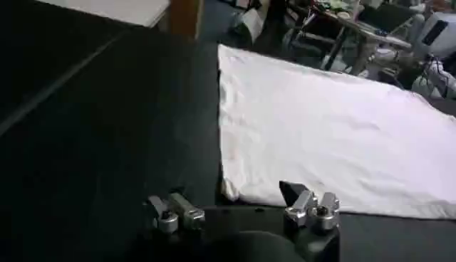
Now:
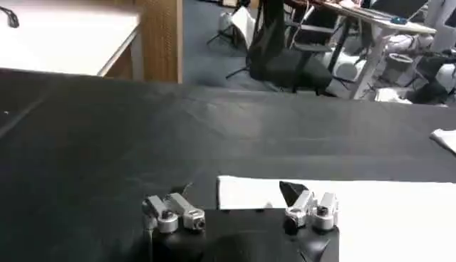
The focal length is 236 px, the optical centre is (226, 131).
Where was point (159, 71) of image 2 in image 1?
hidden
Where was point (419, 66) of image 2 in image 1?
[399, 78]
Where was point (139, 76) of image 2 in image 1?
hidden
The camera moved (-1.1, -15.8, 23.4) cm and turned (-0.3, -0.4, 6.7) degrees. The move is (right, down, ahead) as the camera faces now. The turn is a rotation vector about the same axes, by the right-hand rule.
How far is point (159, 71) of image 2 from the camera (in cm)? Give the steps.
Same point in image 1: hidden, so can't triangulate
Depth by eye ≈ 94.2 cm
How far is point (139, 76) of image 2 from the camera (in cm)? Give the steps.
Same point in image 1: hidden, so can't triangulate
Depth by eye ≈ 99.1 cm
